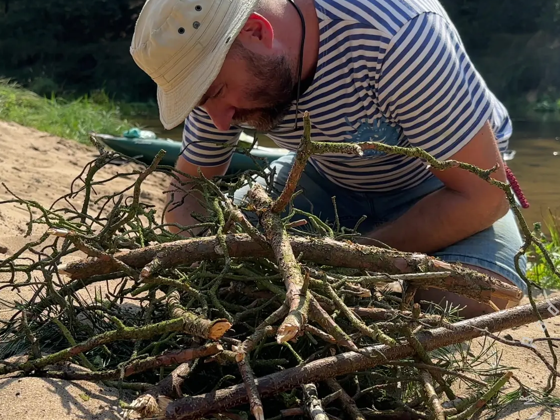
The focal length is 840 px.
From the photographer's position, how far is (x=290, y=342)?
1824 mm

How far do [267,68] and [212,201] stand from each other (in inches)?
18.3

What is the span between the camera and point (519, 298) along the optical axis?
6.51 ft

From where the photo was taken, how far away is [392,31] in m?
2.44

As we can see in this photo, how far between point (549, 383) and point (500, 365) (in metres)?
0.25

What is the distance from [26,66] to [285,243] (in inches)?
912

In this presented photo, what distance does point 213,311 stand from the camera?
1.90m

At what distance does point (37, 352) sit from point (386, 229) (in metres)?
1.28

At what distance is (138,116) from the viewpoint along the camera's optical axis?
14.7 meters

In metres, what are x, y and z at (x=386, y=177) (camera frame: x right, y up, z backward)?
(0.37, 0.11, -2.95)

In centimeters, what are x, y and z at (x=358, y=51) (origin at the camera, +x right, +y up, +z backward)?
(23, 47, -249)

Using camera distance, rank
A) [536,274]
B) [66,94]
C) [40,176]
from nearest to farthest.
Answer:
[536,274], [40,176], [66,94]

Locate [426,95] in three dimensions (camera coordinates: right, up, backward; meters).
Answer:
(0.42, 0.33, -2.43)

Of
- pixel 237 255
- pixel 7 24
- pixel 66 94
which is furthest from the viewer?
pixel 7 24

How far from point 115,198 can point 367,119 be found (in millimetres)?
2978

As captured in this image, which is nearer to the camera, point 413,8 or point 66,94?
point 413,8

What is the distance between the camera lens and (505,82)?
21.1m

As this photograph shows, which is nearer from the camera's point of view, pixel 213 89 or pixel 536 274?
pixel 213 89

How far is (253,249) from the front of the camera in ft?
6.14

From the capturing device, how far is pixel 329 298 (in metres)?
1.77

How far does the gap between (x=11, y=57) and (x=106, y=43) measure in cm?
268

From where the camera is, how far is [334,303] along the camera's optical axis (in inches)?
69.2

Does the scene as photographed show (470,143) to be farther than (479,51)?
No
